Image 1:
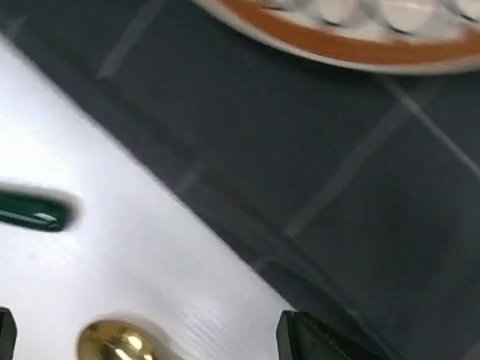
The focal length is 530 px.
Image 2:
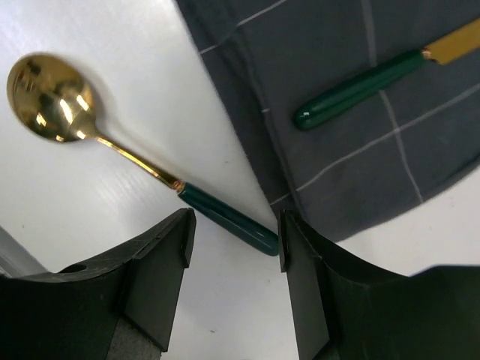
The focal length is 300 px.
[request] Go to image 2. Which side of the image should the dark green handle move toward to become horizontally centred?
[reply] Left.
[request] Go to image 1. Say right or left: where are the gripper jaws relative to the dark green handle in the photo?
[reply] Right.
